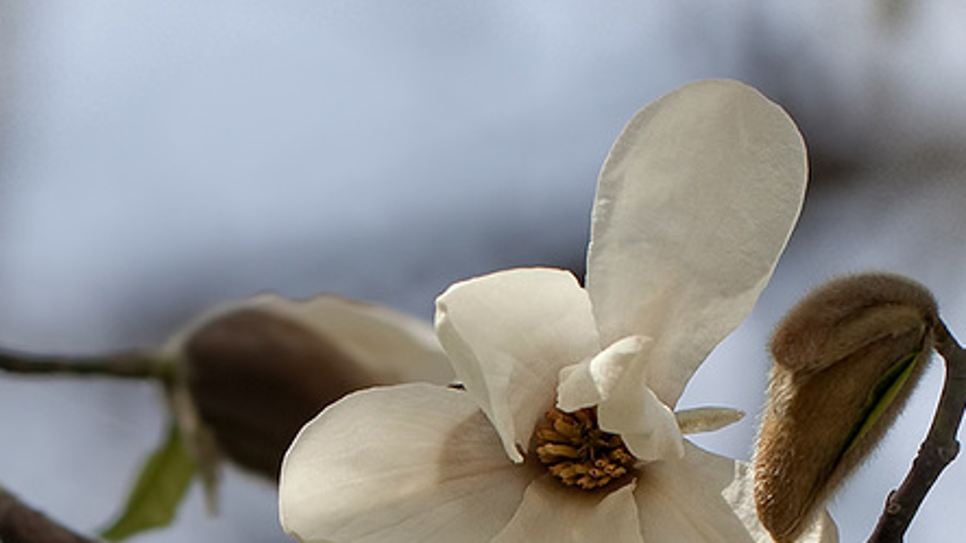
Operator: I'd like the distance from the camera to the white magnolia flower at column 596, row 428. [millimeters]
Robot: 318
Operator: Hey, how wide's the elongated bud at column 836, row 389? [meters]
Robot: 0.018
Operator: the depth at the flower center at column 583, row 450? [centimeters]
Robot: 31.7
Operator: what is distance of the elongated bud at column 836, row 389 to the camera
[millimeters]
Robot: 297
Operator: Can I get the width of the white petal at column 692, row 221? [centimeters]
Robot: 2.5
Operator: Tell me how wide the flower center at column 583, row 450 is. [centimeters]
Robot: 1.5
